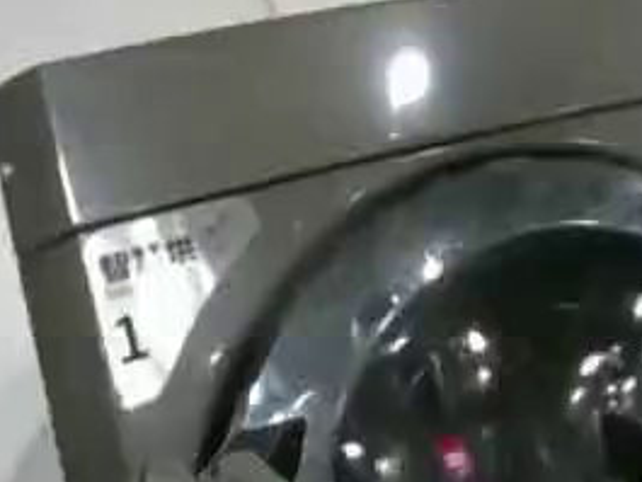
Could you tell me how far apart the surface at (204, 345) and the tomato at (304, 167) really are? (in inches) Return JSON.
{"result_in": null}

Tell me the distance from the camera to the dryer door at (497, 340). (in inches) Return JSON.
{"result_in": 23.0}

